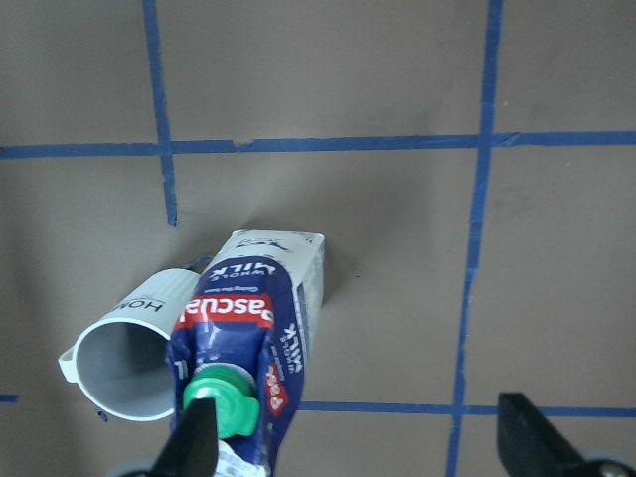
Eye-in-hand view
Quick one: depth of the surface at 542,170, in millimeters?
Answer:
348 millimeters
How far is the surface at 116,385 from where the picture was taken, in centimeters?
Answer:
34.5 centimeters
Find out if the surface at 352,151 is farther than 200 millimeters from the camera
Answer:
yes
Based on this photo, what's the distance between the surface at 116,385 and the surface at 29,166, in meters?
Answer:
0.191 meters
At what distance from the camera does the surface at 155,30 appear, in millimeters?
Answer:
336 millimeters
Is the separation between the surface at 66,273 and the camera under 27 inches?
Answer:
yes
